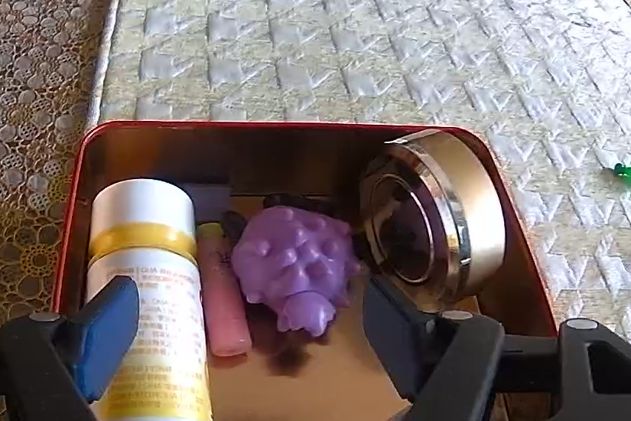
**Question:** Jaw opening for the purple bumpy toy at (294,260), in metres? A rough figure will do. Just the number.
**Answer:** 0.05

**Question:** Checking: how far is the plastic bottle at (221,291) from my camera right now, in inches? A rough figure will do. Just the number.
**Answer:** 9

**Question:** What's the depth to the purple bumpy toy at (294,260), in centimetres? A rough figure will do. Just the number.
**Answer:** 21

